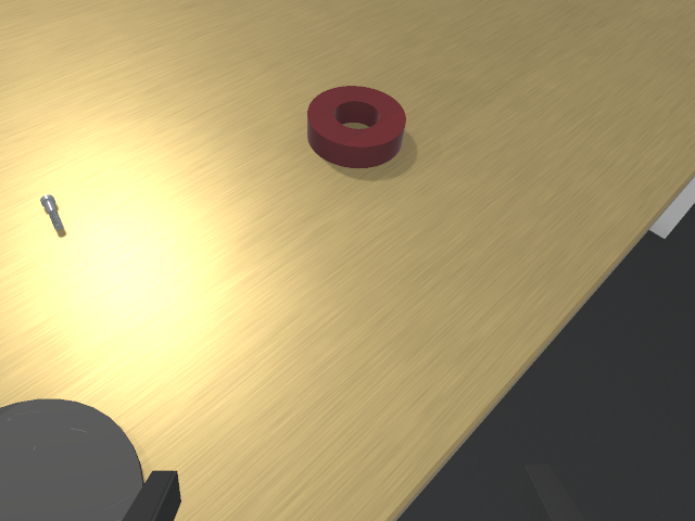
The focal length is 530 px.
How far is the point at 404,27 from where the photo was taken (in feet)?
1.623

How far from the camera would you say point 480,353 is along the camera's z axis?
0.286m

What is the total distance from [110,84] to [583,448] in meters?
1.159

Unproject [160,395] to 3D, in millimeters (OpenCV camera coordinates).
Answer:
(-91, 66, 260)

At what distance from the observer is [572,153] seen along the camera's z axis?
1.300 feet

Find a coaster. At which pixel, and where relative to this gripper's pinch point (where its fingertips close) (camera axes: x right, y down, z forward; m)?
(64, 464), offset (-0.125, 0.035, 0.104)

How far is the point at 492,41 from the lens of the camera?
1.605ft

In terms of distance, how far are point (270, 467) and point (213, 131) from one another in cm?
24.3

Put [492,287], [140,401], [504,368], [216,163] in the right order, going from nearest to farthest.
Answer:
1. [140,401]
2. [504,368]
3. [492,287]
4. [216,163]

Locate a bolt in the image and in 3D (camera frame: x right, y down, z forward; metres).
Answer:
(52, 212), at (-0.177, -0.029, 0.320)

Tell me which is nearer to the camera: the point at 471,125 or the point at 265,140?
the point at 265,140

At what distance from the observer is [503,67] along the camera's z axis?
0.463 m

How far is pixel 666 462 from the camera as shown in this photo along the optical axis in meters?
1.150

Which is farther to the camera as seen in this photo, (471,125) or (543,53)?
(543,53)

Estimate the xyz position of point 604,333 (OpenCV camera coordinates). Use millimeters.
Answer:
(650, 186, 1346)

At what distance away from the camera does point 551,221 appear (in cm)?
35.0

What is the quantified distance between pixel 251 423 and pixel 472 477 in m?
0.978

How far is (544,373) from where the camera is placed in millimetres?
1265

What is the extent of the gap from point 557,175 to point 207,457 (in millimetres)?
295
